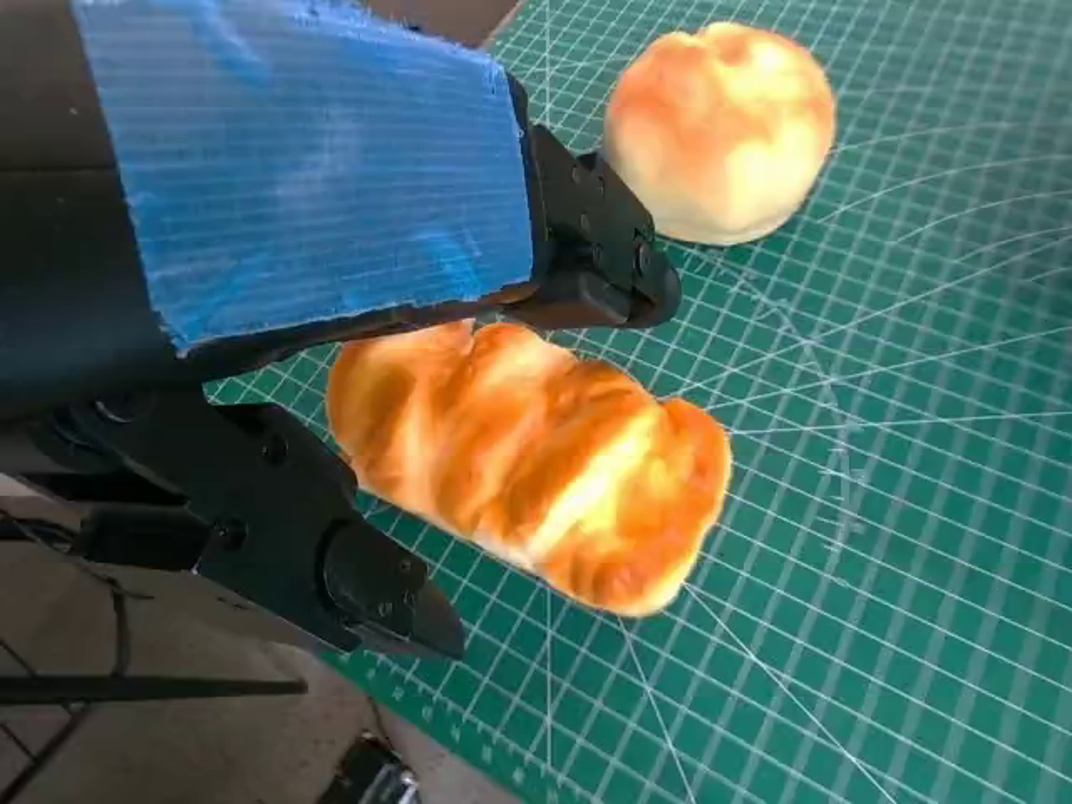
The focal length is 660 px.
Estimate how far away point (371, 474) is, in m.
0.168
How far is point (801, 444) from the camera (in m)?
0.194
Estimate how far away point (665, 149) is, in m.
0.206
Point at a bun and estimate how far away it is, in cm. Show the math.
Location: (721, 126)
Endpoints: (603, 134), (834, 134)
Apparent span = 834 - 603 = 231 px
Physical span: about 7.4 cm
Depth = focal length * physical span / apparent span = 660 * 7.4 / 231 = 21.1 cm
